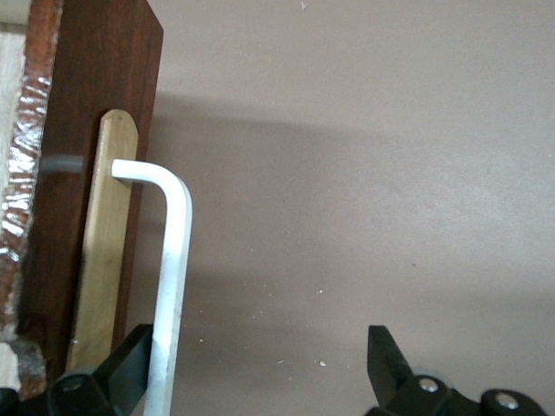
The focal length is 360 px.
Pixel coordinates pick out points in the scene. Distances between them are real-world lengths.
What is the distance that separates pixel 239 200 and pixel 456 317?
193 mm

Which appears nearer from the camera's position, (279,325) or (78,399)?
(78,399)

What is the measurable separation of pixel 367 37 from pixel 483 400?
0.278 m

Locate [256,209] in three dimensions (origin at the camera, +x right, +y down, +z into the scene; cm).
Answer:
(-1.6, 0.1, 28.7)

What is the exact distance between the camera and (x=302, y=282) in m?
0.279

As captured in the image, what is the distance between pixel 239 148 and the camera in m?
0.292

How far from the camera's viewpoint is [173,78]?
302 millimetres

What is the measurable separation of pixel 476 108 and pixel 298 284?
7.97 inches

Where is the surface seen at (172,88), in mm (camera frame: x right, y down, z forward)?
(-89, -101, 301)

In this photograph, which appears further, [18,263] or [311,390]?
[311,390]

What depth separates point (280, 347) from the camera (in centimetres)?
27.6

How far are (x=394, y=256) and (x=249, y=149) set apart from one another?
5.71 inches

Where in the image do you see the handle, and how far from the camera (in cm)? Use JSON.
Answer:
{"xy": [171, 287], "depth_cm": 13.6}

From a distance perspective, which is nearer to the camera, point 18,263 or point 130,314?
point 18,263

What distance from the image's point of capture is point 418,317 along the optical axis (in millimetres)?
270

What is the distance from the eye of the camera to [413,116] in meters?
0.284

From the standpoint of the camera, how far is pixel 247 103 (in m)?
0.295

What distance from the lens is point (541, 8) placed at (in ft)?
0.933

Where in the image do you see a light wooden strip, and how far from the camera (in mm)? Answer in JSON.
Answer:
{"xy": [101, 253], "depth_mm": 146}
